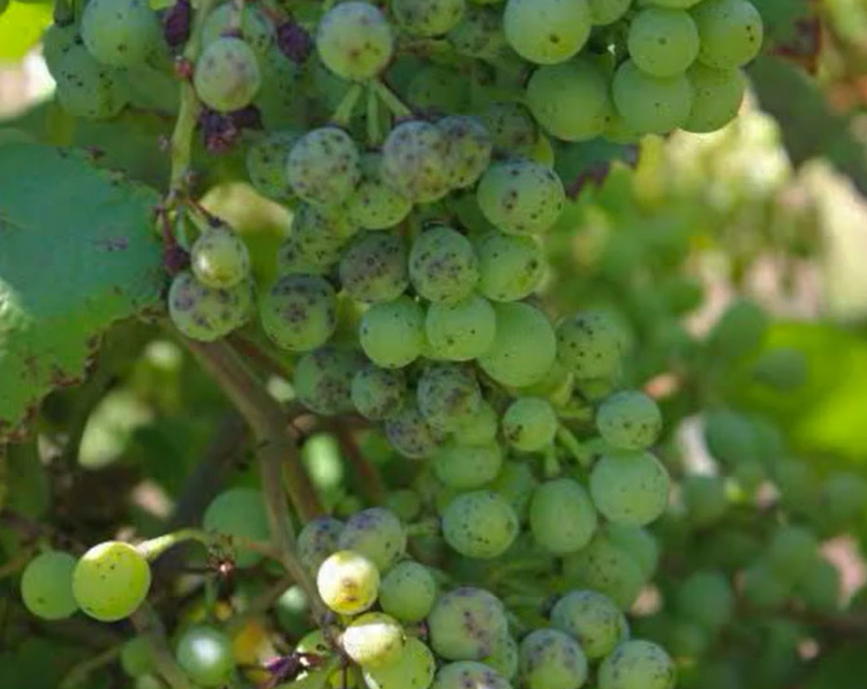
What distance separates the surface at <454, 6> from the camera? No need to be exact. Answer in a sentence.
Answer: The camera is 402 mm from the surface at <454, 6>.
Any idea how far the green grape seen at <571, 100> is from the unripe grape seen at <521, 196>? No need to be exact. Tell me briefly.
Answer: roughly 19 mm
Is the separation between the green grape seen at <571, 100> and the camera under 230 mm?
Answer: Nope
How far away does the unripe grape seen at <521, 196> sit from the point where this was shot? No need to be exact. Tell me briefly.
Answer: Looks like 414 mm.
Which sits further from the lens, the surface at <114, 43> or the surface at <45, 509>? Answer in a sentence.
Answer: I think the surface at <45, 509>.
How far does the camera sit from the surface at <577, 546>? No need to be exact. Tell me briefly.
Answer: 455 mm or so.
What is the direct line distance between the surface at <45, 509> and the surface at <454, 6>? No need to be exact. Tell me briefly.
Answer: Somewhere around 148 mm.
